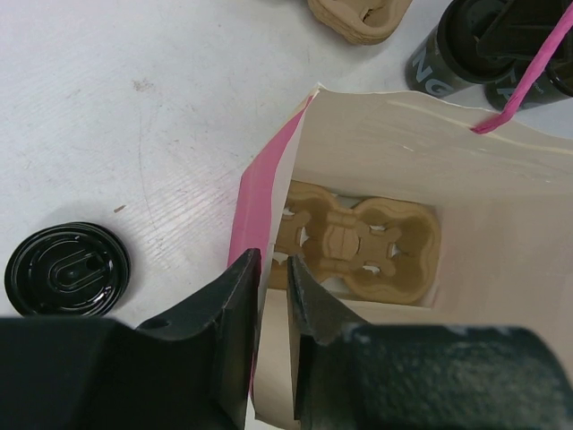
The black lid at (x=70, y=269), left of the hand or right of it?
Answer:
Left.
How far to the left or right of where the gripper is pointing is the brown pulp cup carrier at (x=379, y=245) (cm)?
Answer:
Right 10.8 cm.
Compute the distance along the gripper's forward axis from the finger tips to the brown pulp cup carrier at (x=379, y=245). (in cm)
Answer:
14.5 cm.
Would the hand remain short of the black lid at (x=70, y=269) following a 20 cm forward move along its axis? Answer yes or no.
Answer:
No.
